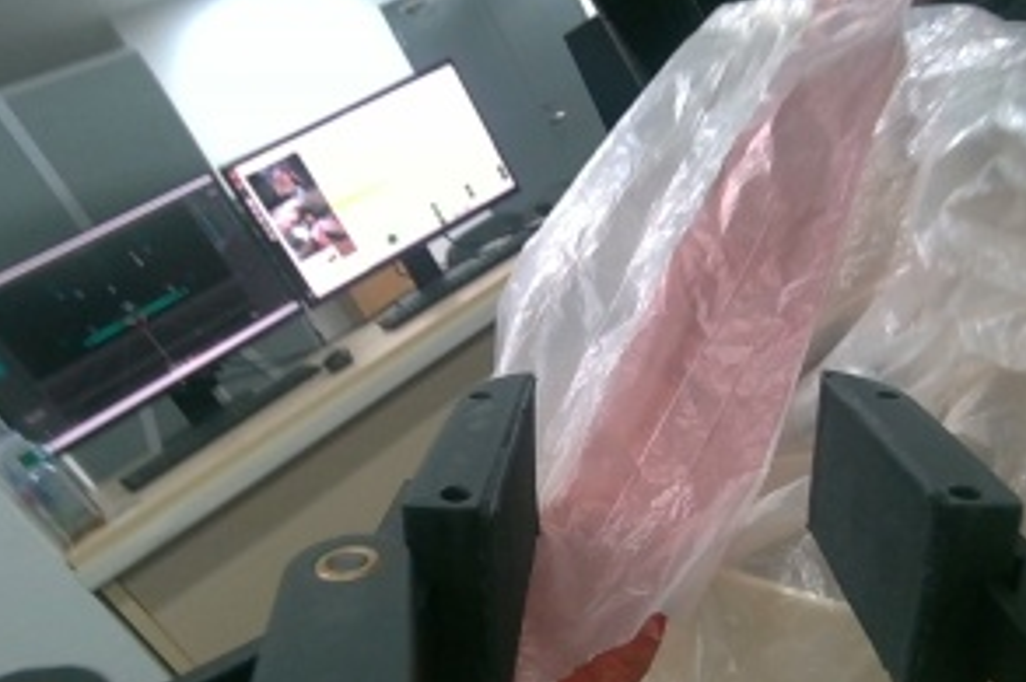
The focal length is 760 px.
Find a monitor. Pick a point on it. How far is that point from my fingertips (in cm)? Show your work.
Where the fingertips would meet: at (666, 441), depth ≈ 11.4 cm
Monitor: at (390, 173), depth ≈ 177.8 cm
Ahead = object depth − fingertip depth = 177.8 − 11.4 = 166.4 cm
Right of the fingertips ≈ -50.4 cm
Down from the fingertips ≈ -52.0 cm
Total distance = √(ahead² + right² + down²) = √(166.4² + (-50.4)² + (-52.0)²) = 181.5 cm
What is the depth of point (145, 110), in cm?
184.8
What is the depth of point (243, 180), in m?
1.635
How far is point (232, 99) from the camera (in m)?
3.983
